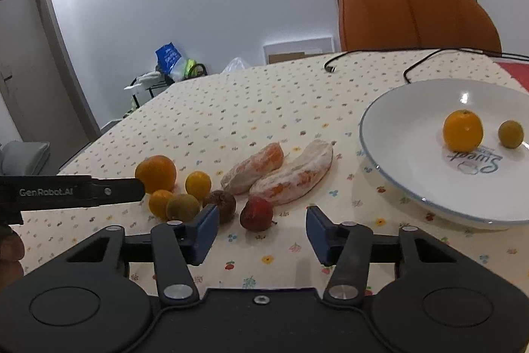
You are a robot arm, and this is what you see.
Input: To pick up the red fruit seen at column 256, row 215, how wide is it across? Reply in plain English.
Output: Looks like 2.3 cm.
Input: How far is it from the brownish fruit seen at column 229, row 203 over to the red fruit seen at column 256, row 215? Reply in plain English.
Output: Approximately 3.0 cm.
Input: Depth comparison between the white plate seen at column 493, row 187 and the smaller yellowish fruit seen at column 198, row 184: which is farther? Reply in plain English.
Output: Farther: the smaller yellowish fruit
